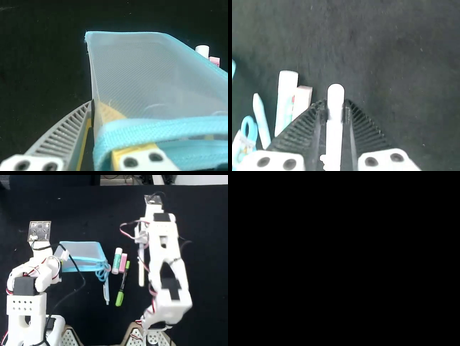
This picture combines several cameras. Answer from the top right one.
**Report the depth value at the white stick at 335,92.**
about 12.4 cm

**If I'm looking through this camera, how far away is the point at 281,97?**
about 18.4 cm

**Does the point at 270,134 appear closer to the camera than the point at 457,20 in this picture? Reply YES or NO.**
NO

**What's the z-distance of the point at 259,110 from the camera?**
about 19.7 cm

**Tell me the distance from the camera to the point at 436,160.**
about 21.0 cm

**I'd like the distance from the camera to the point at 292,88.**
about 18.5 cm

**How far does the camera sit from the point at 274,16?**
about 17.4 cm

